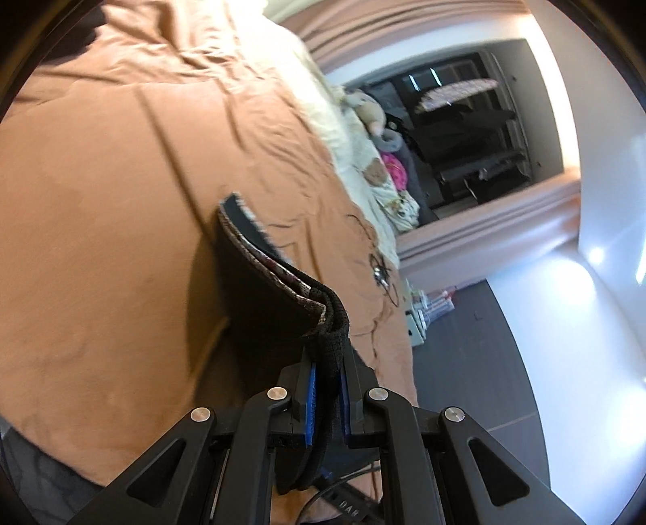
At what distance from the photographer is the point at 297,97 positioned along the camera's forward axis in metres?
0.75

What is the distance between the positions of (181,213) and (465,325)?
1.99m

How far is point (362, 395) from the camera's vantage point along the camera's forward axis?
7.5cm

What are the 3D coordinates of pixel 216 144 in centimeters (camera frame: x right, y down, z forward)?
(-17.9, -22.0, 34.1)

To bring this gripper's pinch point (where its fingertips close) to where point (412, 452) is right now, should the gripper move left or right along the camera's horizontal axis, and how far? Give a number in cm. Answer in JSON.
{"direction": "right", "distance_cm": 2.2}

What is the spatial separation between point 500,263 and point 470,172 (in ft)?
2.53

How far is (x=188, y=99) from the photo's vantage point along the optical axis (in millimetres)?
297

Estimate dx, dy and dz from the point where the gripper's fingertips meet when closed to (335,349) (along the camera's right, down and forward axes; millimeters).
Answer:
(4, -8, -41)

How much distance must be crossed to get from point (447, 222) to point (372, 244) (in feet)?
3.11

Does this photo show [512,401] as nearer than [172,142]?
No

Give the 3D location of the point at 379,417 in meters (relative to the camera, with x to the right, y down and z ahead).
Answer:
(0.017, 0.044, 0.067)

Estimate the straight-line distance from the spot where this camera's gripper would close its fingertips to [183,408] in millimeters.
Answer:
146

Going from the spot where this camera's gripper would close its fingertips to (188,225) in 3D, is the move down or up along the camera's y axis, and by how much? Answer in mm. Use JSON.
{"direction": "up", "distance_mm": 93}

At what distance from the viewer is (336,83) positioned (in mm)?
1129

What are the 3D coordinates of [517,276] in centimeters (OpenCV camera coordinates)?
(165.2, -0.5, 164.8)

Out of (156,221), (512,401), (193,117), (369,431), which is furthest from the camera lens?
(512,401)

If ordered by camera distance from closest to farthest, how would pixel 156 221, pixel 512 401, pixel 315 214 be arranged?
pixel 156 221 → pixel 315 214 → pixel 512 401

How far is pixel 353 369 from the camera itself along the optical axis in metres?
0.09

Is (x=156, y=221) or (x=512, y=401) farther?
(x=512, y=401)

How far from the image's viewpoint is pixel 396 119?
5.794 feet

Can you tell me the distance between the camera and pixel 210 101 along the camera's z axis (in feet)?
1.16

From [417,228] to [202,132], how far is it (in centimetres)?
180.8

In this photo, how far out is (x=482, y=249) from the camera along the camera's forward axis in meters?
1.59

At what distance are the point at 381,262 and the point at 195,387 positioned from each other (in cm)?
89.5

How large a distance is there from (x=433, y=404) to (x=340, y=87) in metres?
2.14

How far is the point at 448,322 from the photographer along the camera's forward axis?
180.8cm

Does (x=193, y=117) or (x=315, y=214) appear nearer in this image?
(x=193, y=117)
